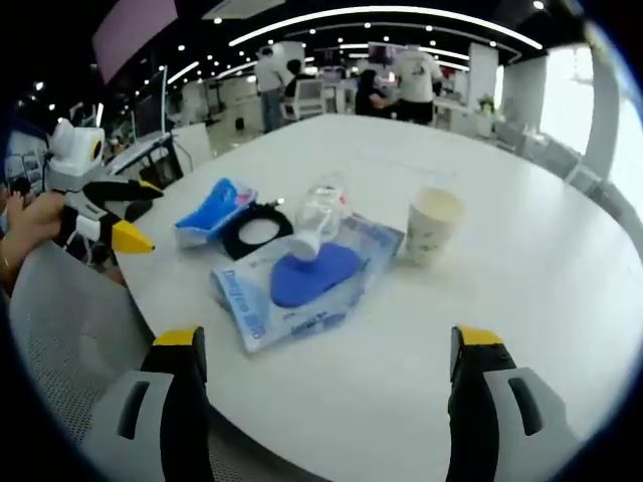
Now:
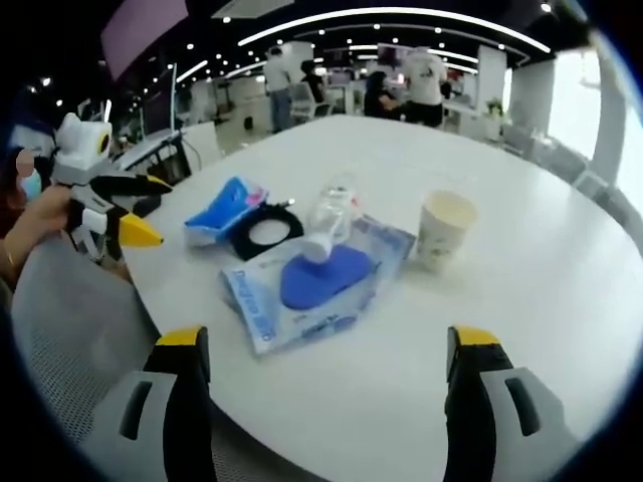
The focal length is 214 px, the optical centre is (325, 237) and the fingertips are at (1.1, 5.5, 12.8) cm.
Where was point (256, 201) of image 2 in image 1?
[246, 201]
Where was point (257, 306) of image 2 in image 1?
[247, 305]
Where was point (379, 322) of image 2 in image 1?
[369, 318]
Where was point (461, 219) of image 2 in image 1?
[449, 214]
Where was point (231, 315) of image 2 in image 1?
[222, 314]
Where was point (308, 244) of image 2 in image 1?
[297, 243]
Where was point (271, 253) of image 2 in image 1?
[261, 252]
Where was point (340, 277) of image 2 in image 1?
[328, 275]
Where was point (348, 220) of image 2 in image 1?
[336, 218]
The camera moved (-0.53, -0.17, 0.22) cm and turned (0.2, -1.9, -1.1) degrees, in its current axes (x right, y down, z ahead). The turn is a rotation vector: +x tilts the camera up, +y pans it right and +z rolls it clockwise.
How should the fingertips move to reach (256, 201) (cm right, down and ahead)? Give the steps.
Match in image 1: (246, 201)
Lens distortion: small
Corrected for the turn = (246, 201) rotated by (-0.2, 1.9, 1.1) degrees = (255, 201)
Parallax in x = 255 - 256 = -1 px, too small to triangulate
Depth ≈ 32.9 cm
Right of the camera ≈ -11.1 cm
Down from the camera ≈ -5.8 cm
Offset = (right, down, depth) - fingertips = (-11.1, -5.8, 32.9) - (1.1, 5.5, 12.8) = (-12.2, -11.3, 20.1) cm
Between the fingers? no
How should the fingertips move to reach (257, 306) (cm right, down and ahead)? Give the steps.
Match in image 1: (247, 305)
Lens distortion: small
Corrected for the turn = (247, 305) rotated by (-0.2, 1.9, 1.1) degrees = (254, 304)
Parallax in x = 254 - 257 = -3 px, too small to triangulate
Depth ≈ 20.3 cm
Right of the camera ≈ -7.0 cm
Down from the camera ≈ 7.1 cm
Offset = (right, down, depth) - fingertips = (-7.0, 7.1, 20.3) - (1.1, 5.5, 12.8) = (-8.1, 1.6, 7.5) cm
Between the fingers? no
